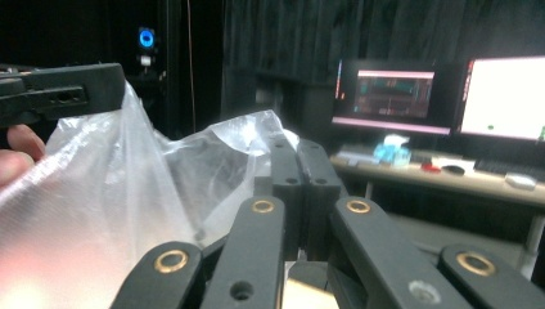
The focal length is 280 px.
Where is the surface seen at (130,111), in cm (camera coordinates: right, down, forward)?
(-7.9, -2.4, 15.5)

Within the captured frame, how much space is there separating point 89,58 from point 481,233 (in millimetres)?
2149

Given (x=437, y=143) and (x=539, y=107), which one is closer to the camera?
(x=539, y=107)

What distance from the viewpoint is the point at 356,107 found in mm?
1511

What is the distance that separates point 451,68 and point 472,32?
0.447m

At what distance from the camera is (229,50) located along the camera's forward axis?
2.341 m

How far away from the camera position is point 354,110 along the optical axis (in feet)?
4.976

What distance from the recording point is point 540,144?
45.55 inches

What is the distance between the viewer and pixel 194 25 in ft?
4.969

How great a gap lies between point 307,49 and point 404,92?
853 millimetres

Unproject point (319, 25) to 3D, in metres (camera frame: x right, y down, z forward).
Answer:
(0.330, -0.896, 1.936)

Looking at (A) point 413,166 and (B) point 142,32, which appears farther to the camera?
(B) point 142,32

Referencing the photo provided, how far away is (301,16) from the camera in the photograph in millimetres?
1982

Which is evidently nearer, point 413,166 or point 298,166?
point 298,166

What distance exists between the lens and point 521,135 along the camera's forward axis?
1.170 m

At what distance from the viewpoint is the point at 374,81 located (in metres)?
1.451

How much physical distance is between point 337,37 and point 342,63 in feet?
1.571
